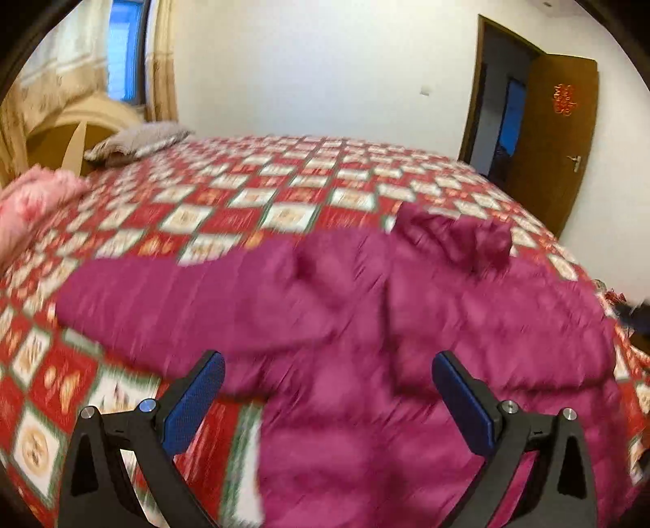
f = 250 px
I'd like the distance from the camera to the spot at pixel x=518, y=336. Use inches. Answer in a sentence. From where the picture was taken, the spot at pixel x=518, y=336 is about 8.1 inches away.
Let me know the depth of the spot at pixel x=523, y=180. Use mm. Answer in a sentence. The spot at pixel x=523, y=180 is at a depth of 1790 millimetres.
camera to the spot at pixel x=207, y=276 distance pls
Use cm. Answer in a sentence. Looking through the camera, the spot at pixel x=207, y=276 is about 22.5 centimetres away.
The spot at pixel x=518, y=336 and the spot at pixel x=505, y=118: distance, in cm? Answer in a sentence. The 3D distance between the spot at pixel x=518, y=336 and the spot at pixel x=505, y=118 comes to 418.9 centimetres.
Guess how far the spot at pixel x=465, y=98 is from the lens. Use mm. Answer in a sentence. From the viewpoint of this photo, the spot at pixel x=465, y=98 is 1470 millimetres away.
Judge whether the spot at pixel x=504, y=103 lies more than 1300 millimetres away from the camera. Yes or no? Yes
